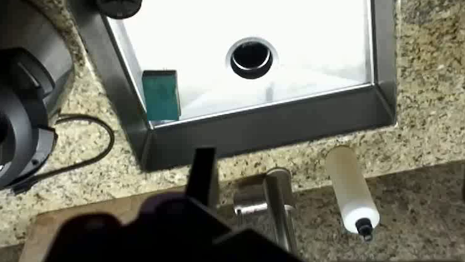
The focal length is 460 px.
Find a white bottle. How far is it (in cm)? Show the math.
Location: (354, 201)
Endpoints: (336, 199), (368, 188)
Size in the image = √((368 − 336)² + (199 − 188)²) = 34 px
True size ≈ 6.1 cm
Depth = focal length × true size / size in the image = 460 × 6.1 / 34 = 82.5 cm
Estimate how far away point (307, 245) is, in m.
0.87
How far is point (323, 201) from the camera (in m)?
0.95
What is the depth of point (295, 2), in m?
0.94
